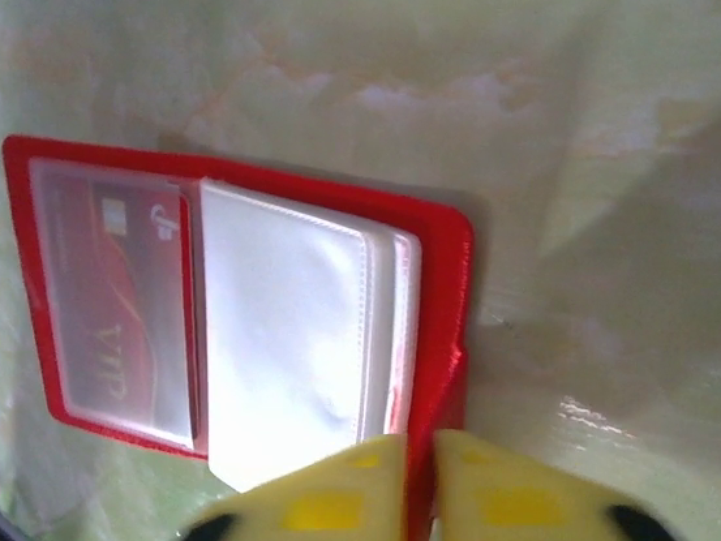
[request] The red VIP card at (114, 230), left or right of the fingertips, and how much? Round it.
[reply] left by 9 cm
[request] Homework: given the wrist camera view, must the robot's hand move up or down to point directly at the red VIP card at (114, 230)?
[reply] up
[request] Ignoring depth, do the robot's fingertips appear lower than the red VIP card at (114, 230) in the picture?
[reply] yes
